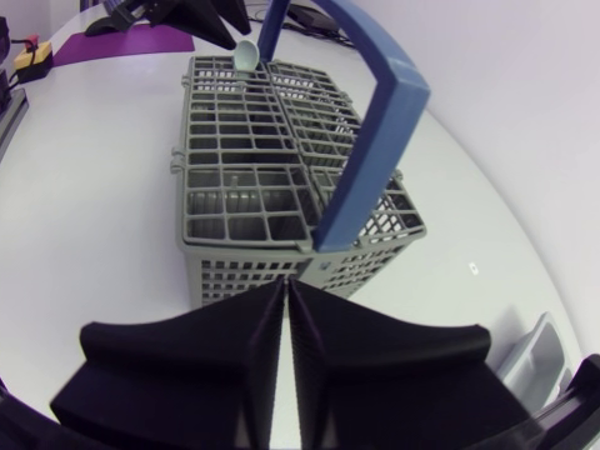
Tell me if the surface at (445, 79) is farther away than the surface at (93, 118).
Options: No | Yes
Yes

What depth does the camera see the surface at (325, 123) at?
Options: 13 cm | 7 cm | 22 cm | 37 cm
22 cm

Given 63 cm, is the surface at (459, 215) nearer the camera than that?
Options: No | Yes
Yes

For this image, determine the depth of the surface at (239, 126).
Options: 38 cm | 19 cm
19 cm

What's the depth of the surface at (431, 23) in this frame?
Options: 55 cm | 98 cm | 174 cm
55 cm

